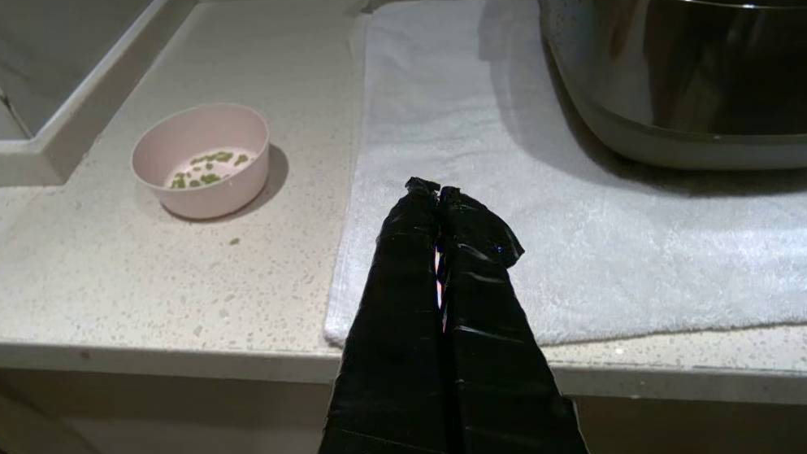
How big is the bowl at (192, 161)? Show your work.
Physical size ~ 12.2 cm
Opposite edges: (131, 161), (268, 161)
Apparent size = 268 - 131 = 137 px
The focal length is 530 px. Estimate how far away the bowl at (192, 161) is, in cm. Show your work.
Distance from the camera = focal length * physical size / apparent size = 530 * 12.2 / 137 = 47.2 cm
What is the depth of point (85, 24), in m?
0.57
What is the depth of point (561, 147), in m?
0.47
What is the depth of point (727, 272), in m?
0.36
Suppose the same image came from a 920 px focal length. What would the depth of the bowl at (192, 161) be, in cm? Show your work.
Distance from the camera = focal length * physical size / apparent size = 920 * 12.2 / 137 = 81.9 cm
